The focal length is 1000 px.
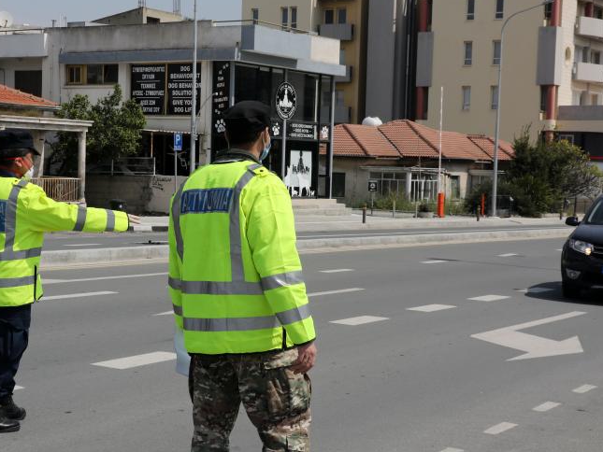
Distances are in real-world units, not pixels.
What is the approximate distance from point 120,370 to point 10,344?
2.22 m

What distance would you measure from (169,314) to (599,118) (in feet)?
200

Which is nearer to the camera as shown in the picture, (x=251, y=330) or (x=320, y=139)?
(x=251, y=330)

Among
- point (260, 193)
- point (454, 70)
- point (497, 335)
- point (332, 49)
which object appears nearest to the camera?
point (260, 193)

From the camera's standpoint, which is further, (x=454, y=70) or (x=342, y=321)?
(x=454, y=70)

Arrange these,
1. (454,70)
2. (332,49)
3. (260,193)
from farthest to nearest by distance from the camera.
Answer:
(454,70) → (332,49) → (260,193)

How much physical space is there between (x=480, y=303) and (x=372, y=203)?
1294 inches

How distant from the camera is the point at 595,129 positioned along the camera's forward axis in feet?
223

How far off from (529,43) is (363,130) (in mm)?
18238

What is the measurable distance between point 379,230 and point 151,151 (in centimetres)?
1042

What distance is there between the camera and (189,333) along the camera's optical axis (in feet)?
13.5

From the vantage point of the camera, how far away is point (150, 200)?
3747 centimetres

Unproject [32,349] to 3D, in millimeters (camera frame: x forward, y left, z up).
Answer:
(8787, 2384, -1097)

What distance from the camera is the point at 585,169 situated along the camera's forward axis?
174 ft

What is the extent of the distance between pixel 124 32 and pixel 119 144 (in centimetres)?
586

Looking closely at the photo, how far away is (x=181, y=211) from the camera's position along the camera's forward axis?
13.6 feet

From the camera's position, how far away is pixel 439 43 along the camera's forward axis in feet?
230

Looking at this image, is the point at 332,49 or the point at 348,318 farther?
the point at 332,49

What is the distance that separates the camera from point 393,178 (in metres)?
50.8

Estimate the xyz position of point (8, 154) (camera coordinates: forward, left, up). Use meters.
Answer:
(6.10, 1.80, 0.44)

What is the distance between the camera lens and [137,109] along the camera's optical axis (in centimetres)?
3763

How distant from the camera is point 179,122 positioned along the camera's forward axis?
39989 mm

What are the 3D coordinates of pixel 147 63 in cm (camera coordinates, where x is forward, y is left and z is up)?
(4015, 622, 655)
